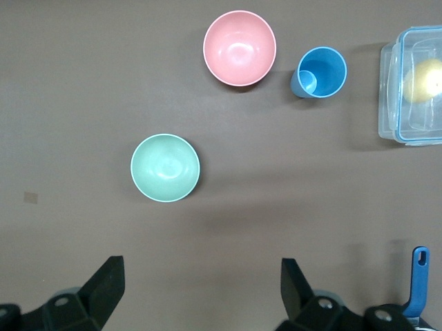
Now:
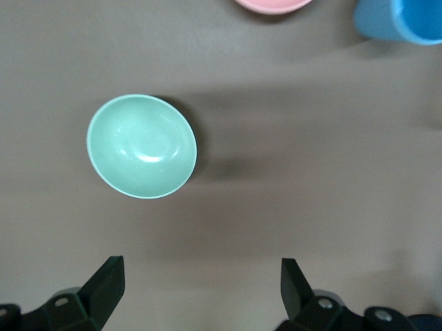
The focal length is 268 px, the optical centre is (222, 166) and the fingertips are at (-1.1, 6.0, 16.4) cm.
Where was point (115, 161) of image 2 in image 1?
[146, 178]
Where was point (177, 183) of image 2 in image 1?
[186, 191]
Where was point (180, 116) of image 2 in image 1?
[190, 147]
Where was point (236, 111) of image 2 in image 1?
[225, 145]
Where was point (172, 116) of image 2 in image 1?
[184, 147]
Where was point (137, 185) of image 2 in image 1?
[159, 193]
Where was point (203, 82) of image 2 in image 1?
[203, 127]
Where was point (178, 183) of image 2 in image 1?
[187, 191]
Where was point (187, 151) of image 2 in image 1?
[193, 171]
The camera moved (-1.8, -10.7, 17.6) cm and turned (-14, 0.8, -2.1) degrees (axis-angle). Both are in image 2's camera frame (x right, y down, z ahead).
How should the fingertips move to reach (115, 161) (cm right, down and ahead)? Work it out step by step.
In image 1: (146, 178)
Lens distortion: small
With the camera's turn undone = (146, 178) rotated by (14, -0.8, 2.1) degrees = (141, 109)
Disparity in y = 109 - 161 = -52 px
Pixels from centre = 109 - 166 = -57 px
Depth = (focal length * move down - pixels from centre * move ahead) / disparity = (268 * (-10.7) - (-57) * 17.6) / (-52) = (-2867.6 - (-1003.2)) / (-52) = -1864.4 / (-52) = 35.9 cm
Right of the camera ~ -14.5 cm
Down from the camera ~ -0.8 cm
From the fingertips = (right, down, depth) - fingertips = (-14.5, -0.8, 35.9) - (-1.1, 6.0, 16.4) = (-13.4, -6.8, 19.5) cm
Would the fingertips close on that exact spot? no
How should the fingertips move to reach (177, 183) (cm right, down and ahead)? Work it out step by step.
In image 1: (186, 191)
Lens distortion: small
With the camera's turn undone = (186, 191) rotated by (14, -0.8, 2.1) degrees = (182, 124)
Disparity in y = 124 - 183 = -59 px
Pixels from centre = 124 - 166 = -42 px
Depth = (focal length * move down - pixels from centre * move ahead) / disparity = (268 * (-10.7) - (-42) * 17.6) / (-59) = (-2867.6 - (-739.2)) / (-59) = -2128.4 / (-59) = 36.1 cm
Right of the camera = (x - centre x) * depth / focal length = (177 - 222) * 36.1 / 268 = -6.1 cm
Down from the camera = (y - centre y) * depth / focal length = (183 - 166) * 36.1 / 268 = 2.3 cm
From the fingertips = (right, down, depth) - fingertips = (-6.1, 2.3, 36.1) - (-1.1, 6.0, 16.4) = (-5.0, -3.7, 19.7) cm
Would the fingertips close on that exact spot? no
